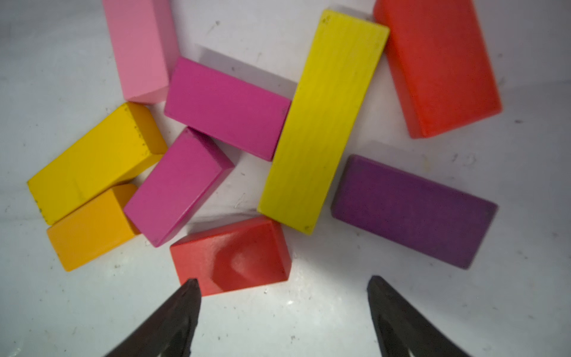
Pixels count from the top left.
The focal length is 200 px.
Input: What's farther from the viewpoint: the spot at pixel column 439, row 103 or the spot at pixel column 322, row 267? Answer in a sentence.
Output: It's the spot at pixel column 322, row 267.
Input: What distance is the spot at pixel column 408, row 86 from the camera at? Tell me briefly.
Output: Roughly 8.3 centimetres.
Input: distance camera the spot at pixel column 308, row 152
Tell me briefly.
Output: Roughly 9.3 centimetres from the viewpoint.
